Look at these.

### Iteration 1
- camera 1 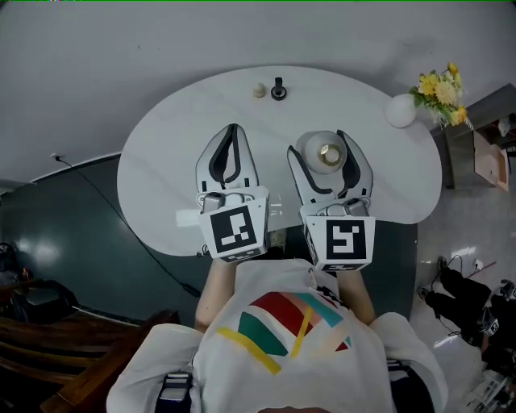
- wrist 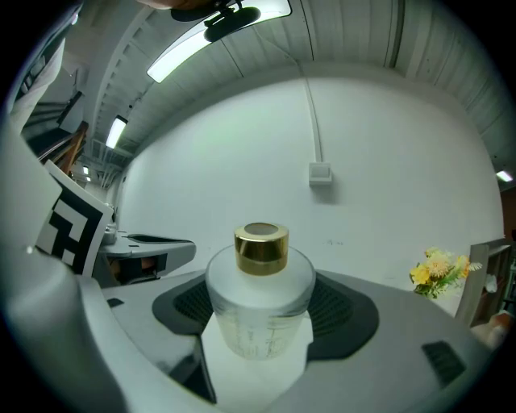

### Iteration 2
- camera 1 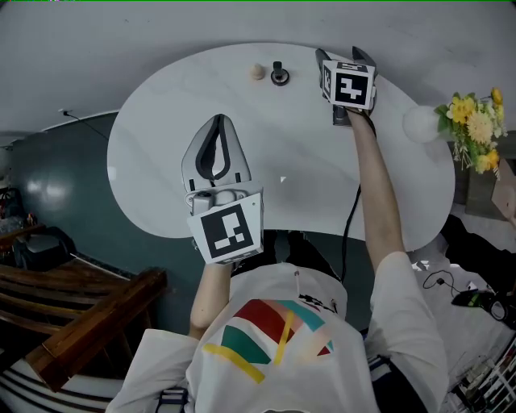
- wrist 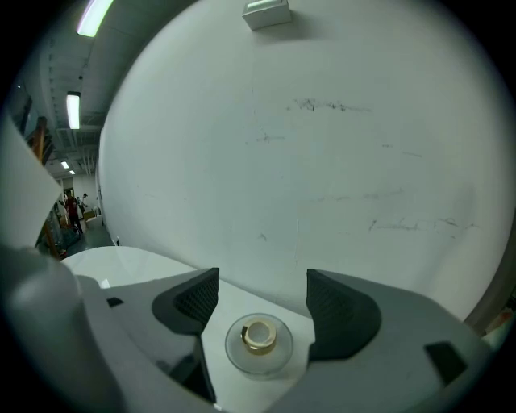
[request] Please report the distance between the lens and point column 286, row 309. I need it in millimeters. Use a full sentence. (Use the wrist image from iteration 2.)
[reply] From the lens, point column 286, row 309 is about 185 mm away.
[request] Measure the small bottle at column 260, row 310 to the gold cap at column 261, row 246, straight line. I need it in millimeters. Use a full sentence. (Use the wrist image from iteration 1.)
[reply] The Euclidean distance from the small bottle at column 260, row 310 to the gold cap at column 261, row 246 measures 35 mm.
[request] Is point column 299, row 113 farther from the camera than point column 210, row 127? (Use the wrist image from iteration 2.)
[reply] No.
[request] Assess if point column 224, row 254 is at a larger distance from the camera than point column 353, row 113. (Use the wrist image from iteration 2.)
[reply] Yes.
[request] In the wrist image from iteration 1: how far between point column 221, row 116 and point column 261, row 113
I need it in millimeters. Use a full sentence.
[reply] The straight-line distance between point column 221, row 116 and point column 261, row 113 is 339 mm.
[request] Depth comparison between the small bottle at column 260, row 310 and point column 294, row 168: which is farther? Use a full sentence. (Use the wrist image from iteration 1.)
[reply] Between the small bottle at column 260, row 310 and point column 294, row 168, the greater distance from the camera belongs to point column 294, row 168.
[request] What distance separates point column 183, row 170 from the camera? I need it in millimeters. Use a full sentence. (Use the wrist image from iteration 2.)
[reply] In camera coordinates, point column 183, row 170 has a depth of 230 mm.
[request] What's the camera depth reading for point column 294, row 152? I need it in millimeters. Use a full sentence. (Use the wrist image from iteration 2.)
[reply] The camera is separated from point column 294, row 152 by 151 mm.
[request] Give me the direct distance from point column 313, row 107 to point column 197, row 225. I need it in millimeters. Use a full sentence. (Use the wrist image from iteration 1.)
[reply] The distance separating point column 313, row 107 and point column 197, row 225 is roughly 930 mm.
